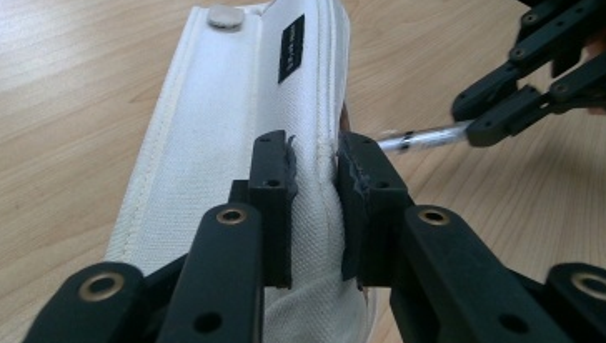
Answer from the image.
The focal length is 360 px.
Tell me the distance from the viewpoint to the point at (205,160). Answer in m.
0.194 m.
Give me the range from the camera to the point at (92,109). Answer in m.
0.210 m.
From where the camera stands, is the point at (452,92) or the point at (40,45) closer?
The point at (40,45).
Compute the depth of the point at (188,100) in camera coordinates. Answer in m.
0.217 m.
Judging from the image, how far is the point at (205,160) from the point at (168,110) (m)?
0.045 m.
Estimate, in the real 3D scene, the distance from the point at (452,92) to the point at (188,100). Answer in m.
0.218 m.
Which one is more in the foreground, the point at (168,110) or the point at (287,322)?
The point at (287,322).
